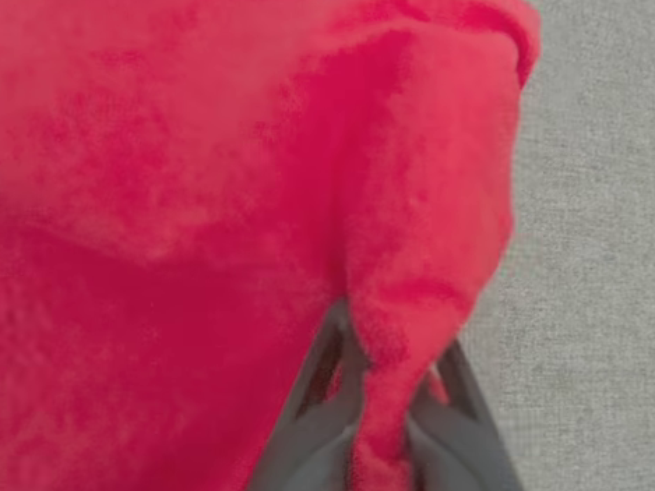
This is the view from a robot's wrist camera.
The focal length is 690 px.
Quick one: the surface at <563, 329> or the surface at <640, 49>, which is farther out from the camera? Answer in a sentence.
The surface at <640, 49> is further away.
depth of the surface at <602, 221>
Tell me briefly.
Roughly 23.4 centimeters.
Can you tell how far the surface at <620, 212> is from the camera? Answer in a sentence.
I'd estimate 23.8 centimeters.
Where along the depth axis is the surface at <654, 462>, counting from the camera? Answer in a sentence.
The depth is 22.4 centimeters.
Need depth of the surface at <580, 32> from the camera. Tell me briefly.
Maybe 25.0 centimeters.
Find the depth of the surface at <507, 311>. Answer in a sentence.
I'd estimate 21.3 centimeters.
